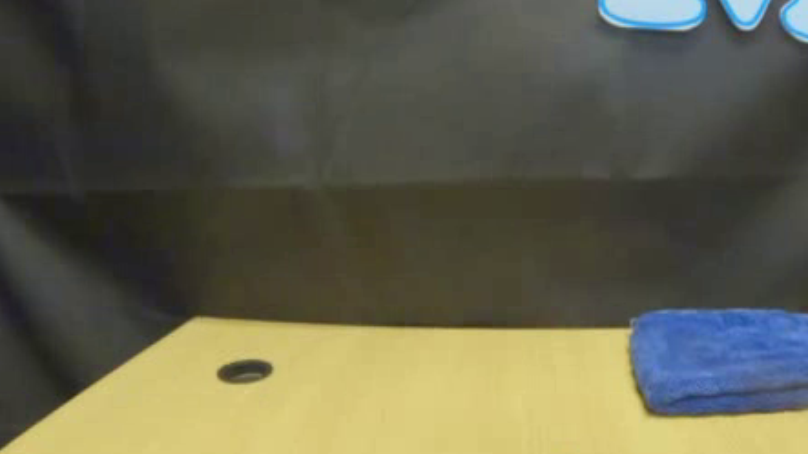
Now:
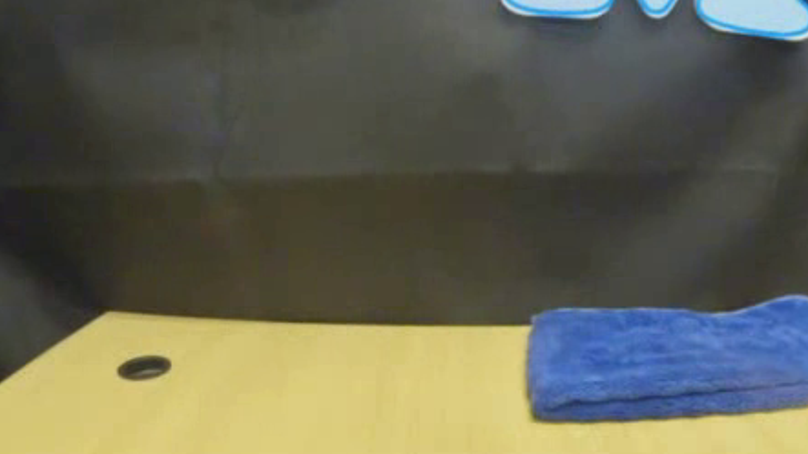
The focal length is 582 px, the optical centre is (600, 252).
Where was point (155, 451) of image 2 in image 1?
[268, 450]
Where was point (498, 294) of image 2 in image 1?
[601, 297]
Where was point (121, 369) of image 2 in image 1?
[219, 373]
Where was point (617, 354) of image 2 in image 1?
[722, 352]
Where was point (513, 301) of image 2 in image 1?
[615, 304]
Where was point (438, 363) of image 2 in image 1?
[546, 363]
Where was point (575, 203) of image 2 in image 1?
[673, 208]
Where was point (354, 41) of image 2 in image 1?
[455, 50]
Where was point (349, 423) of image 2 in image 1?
[468, 420]
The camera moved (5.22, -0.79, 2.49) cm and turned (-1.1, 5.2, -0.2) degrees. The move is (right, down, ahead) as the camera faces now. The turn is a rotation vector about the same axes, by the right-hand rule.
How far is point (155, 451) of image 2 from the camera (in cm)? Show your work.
Match in image 1: (268, 450)
Lens distortion: too large to triangulate
Depth ~ 32.4 cm
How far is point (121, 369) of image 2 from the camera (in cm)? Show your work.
Match in image 1: (219, 373)
Lens distortion: too large to triangulate
Depth ~ 43.4 cm
